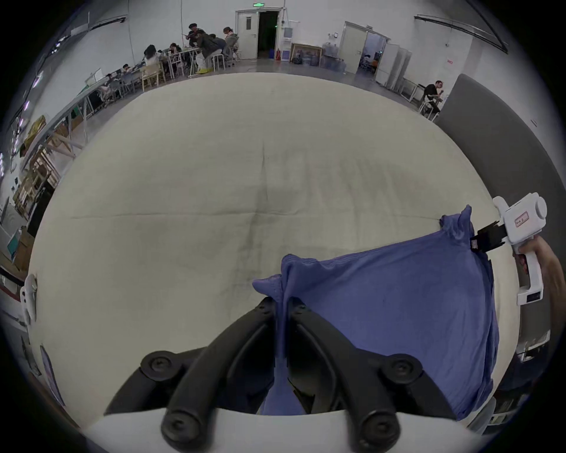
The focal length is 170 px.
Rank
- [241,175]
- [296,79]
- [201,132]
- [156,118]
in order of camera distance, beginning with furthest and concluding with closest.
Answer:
[296,79] → [156,118] → [201,132] → [241,175]

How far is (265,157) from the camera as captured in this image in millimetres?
259

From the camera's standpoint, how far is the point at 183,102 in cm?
38.5

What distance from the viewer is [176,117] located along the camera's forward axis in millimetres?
324

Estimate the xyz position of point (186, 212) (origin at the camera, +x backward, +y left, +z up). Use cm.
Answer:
(-21.6, 13.9, 2.2)

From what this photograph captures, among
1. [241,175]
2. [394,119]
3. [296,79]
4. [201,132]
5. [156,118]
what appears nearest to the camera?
[241,175]

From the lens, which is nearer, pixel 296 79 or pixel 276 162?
pixel 276 162

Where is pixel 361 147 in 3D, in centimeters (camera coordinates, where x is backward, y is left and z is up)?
(-30.1, -16.4, 16.8)

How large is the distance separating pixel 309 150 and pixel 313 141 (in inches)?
1.27

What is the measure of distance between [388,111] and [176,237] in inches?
32.69

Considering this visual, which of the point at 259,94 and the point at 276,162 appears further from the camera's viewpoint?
the point at 259,94

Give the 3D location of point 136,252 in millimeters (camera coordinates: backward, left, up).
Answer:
(-186, 220, -38)

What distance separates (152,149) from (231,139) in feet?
0.588

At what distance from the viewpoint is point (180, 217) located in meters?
0.215

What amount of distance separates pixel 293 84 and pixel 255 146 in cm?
48.5

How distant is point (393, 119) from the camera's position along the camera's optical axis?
0.449 m

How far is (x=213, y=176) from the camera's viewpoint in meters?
0.236

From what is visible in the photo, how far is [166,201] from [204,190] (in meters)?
0.065

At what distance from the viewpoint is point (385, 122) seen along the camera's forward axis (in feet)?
1.350

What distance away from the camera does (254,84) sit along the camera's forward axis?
18.64 inches

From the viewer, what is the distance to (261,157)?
0.258 meters

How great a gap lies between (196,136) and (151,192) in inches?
5.77

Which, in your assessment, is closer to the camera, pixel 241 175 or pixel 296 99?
pixel 241 175
